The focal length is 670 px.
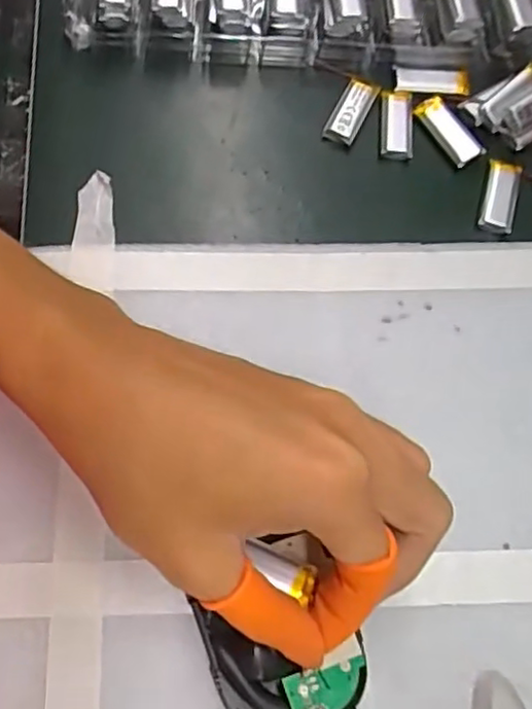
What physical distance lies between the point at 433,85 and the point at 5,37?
1.412 ft

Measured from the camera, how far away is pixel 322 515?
0.19 metres

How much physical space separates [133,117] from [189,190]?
0.05 m

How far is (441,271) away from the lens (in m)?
0.32

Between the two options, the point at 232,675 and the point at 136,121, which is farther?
the point at 136,121

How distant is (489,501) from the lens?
28.3 cm

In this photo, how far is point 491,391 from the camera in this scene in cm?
30.2

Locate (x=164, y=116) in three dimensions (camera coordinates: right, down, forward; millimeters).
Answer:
(-53, -124, 342)

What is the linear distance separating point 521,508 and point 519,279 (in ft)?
0.34

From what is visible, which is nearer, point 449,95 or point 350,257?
point 350,257

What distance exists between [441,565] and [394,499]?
6.8cm

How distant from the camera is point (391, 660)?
0.845ft

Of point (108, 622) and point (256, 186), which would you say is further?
point (256, 186)

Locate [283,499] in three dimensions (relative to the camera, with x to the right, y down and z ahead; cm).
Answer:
(0.4, 4.1, 19.1)

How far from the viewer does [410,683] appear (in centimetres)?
25.6

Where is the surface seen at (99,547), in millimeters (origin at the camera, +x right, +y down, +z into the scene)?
(-64, 74, 251)

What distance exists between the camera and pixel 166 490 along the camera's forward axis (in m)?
0.19

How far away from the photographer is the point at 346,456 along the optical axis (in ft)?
0.64

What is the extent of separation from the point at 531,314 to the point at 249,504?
185mm

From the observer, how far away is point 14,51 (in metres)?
0.59

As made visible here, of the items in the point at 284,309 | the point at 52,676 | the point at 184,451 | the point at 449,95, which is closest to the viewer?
the point at 184,451

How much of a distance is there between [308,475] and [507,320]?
0.539ft

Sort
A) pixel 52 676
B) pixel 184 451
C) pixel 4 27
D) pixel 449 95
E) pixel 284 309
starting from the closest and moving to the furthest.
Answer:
pixel 184 451
pixel 52 676
pixel 284 309
pixel 449 95
pixel 4 27
